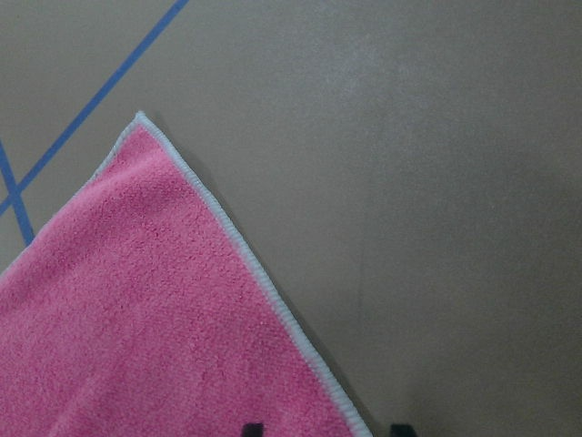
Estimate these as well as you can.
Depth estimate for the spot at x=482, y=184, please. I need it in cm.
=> 16.9 cm
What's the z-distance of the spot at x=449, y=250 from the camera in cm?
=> 16.8 cm
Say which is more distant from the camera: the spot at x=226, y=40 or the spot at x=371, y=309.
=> The spot at x=226, y=40
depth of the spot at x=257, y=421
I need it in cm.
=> 17.9 cm
